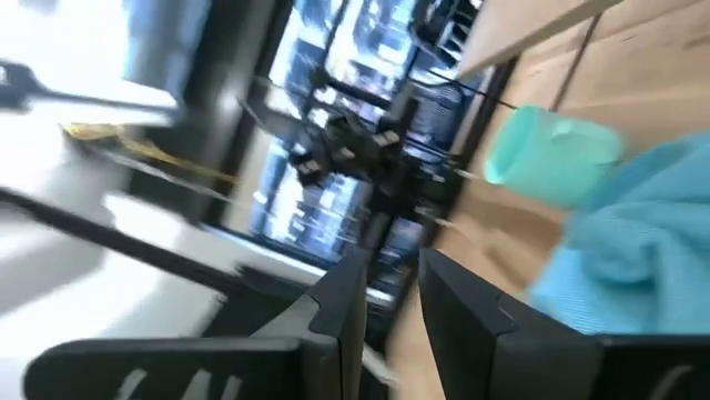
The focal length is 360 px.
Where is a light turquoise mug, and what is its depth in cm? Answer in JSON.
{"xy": [556, 153], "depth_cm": 31.6}
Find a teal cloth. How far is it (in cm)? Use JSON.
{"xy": [622, 283], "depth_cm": 23.3}
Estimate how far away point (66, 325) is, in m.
2.998
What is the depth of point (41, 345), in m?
2.792
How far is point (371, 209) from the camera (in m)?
1.283
